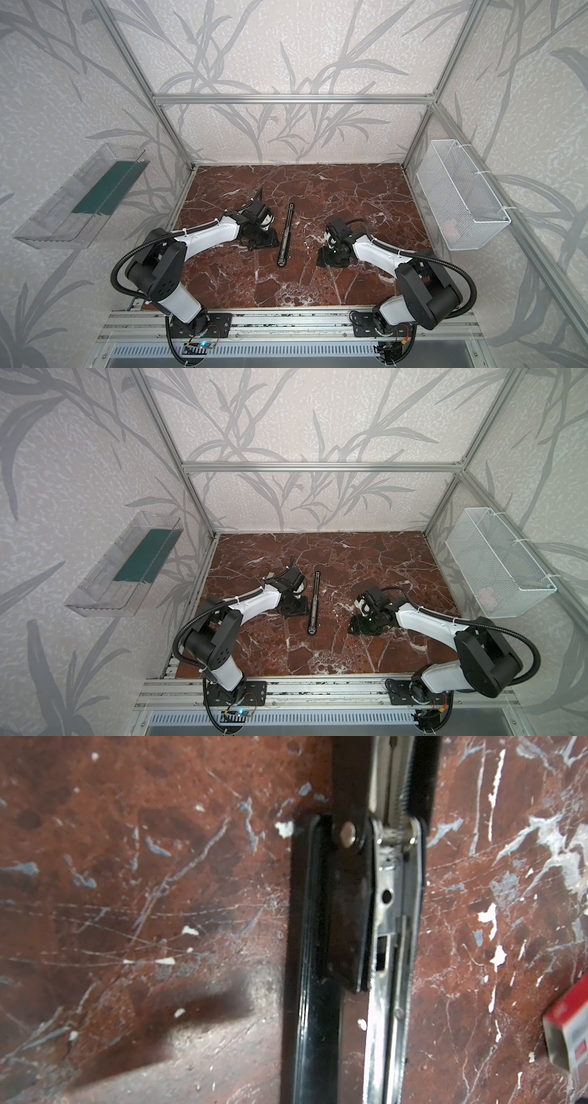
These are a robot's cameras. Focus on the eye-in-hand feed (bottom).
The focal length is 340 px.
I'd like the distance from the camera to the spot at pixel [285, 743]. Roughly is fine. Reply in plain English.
The spot at pixel [285, 743] is at a depth of 103 mm.

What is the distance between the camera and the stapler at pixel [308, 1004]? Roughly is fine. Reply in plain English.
Seen from the camera, the stapler at pixel [308, 1004] lies at a depth of 119 mm.

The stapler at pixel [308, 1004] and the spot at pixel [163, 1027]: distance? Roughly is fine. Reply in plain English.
As the crow flies, the stapler at pixel [308, 1004] to the spot at pixel [163, 1027] is 49 mm.

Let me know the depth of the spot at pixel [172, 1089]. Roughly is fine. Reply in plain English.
Seen from the camera, the spot at pixel [172, 1089] lies at a depth of 111 mm.

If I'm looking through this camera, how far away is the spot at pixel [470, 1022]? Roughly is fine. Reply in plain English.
In this image, the depth of the spot at pixel [470, 1022] is roughly 176 mm.

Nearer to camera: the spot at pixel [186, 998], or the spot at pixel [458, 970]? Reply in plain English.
Of the spot at pixel [186, 998] and the spot at pixel [458, 970], the shallower in depth is the spot at pixel [186, 998].

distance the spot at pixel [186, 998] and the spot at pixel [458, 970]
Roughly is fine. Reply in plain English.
Straight-line distance, the spot at pixel [186, 998] to the spot at pixel [458, 970]: 123 mm.

